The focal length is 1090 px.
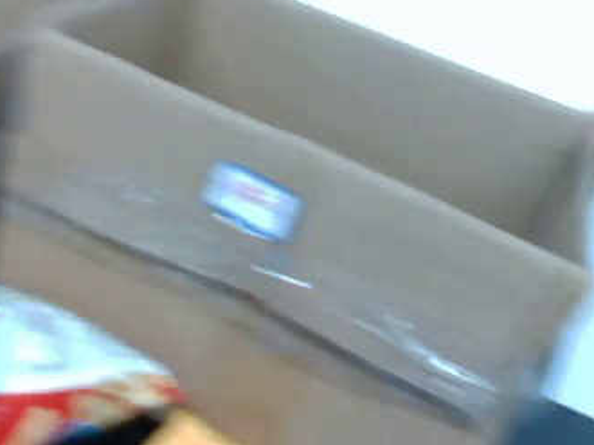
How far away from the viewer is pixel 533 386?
0.488m

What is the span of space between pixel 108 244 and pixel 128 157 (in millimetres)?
49

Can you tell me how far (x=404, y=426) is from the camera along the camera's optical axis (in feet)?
1.686

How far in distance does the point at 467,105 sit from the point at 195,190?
20.3cm

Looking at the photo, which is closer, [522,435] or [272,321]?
[272,321]

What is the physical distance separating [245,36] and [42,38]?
0.186 m

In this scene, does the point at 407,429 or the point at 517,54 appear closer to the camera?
the point at 407,429

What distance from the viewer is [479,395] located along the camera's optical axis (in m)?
0.478

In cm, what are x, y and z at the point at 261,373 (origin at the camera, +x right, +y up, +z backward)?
(-1.7, -7.3, -53.0)

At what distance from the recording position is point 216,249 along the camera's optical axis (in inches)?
19.84

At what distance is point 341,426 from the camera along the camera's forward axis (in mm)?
527

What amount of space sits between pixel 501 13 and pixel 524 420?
0.803ft

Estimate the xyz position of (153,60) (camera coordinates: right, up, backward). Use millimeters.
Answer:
(-83, 95, -652)

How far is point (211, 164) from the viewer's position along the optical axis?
49.0 cm

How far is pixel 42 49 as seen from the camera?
50.3 cm

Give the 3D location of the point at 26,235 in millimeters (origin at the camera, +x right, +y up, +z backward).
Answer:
(-132, -6, -548)

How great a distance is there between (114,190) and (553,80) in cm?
26.8

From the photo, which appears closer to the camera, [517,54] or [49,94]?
[49,94]

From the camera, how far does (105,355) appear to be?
0.516 meters

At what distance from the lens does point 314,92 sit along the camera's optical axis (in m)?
0.662

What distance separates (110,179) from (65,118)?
3.4 centimetres
